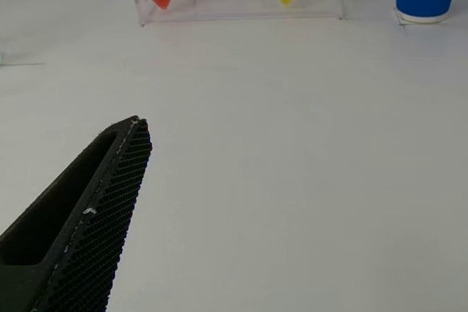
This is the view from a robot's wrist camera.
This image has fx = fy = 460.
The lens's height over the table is 213 millimetres.
